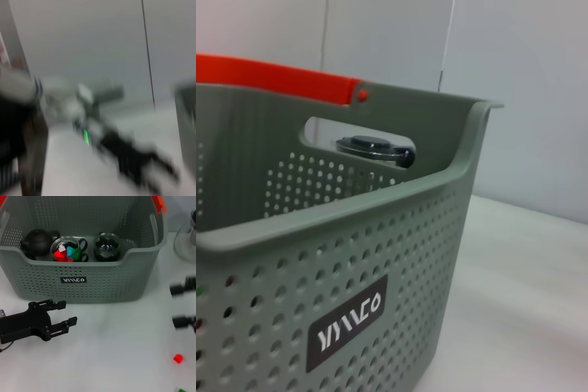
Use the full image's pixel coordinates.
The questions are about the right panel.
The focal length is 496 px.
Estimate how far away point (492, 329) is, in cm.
43.6
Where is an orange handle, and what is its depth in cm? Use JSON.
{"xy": [240, 73], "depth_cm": 43.8}
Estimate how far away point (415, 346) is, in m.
0.293
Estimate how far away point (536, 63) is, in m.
0.843
